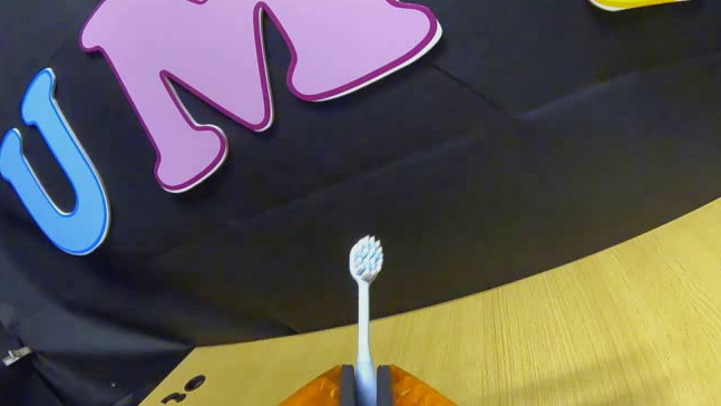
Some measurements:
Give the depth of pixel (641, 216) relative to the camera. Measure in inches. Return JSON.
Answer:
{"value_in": 13.2}
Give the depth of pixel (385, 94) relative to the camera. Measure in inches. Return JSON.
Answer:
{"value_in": 12.4}
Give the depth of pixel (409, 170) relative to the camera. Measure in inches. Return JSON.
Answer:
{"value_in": 13.9}
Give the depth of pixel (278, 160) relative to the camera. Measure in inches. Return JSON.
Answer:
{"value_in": 14.4}
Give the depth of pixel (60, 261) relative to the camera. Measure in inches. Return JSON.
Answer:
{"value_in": 21.7}
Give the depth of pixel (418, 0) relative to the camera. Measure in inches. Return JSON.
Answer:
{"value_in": 10.6}
